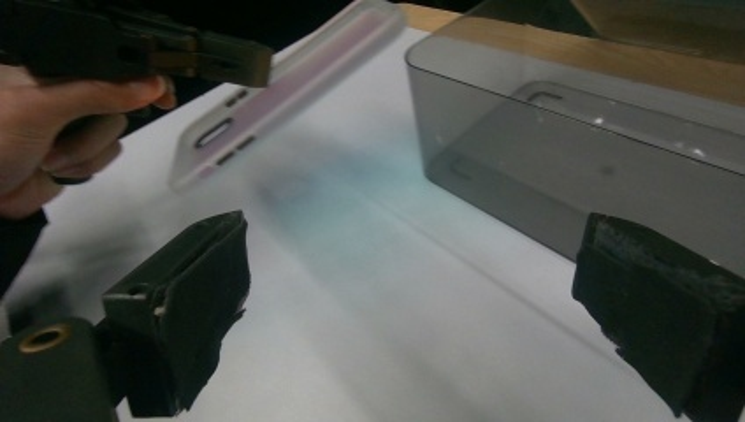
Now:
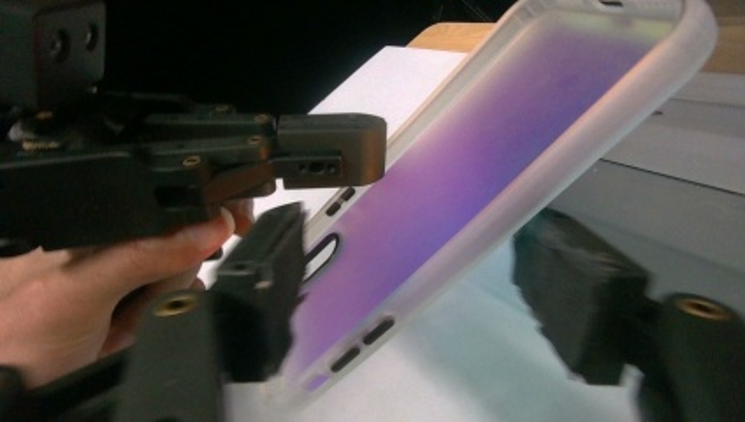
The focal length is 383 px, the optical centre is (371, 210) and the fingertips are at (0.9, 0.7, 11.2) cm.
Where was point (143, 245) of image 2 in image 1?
[99, 83]
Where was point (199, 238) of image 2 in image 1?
[138, 91]
